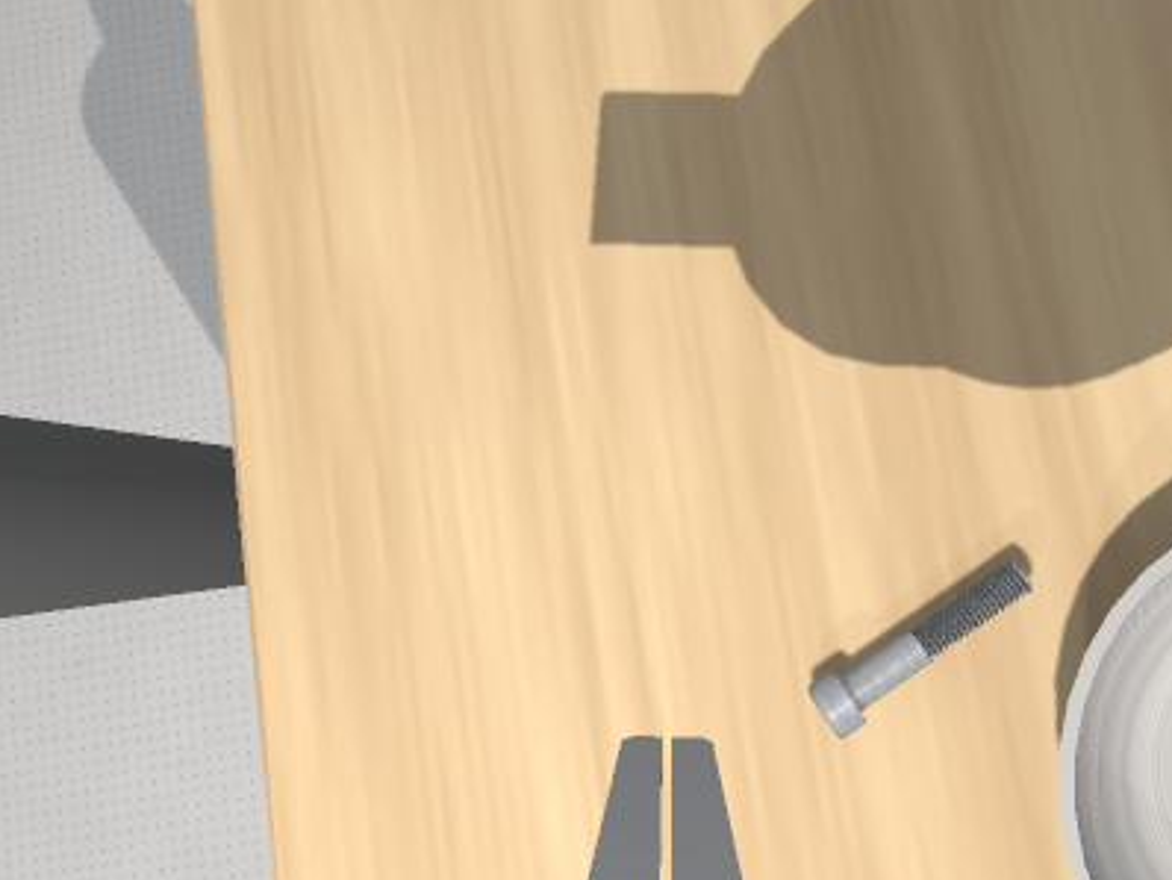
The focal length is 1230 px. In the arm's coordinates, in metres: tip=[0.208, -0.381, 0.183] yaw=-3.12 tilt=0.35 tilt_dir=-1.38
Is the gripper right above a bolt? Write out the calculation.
Bolt: pixel (914, 648)
Spot straight below the gripper: (706, 632)
Gap right in the image ≈ 0.043 m
Gap up in the image ≈ -0.002 m
Image right, in the arm's axes = (cos(yaw), sin(yaw)) = (cos(-3.12), sin(-3.12)) = (-1.000, -0.022)
Image up, in the arm's axes = (-sin(yaw), cos(yaw)) = (0.022, -1.000)
Move = gap right × image right + gap up × image up = 0.043 × (-1.000, -0.022) + (-0.002) × (0.022, -1.000) = (-0.043, 0.001) m
Target = tip + move = (0.208, -0.381) + (-0.043, 0.001) = (0.165, -0.380) m
Length of the move = √((-0.043)² + 0.001²) = 0.043 m
Lined up (within 0.02 m)? 0.043 ≥ 0.02, so no
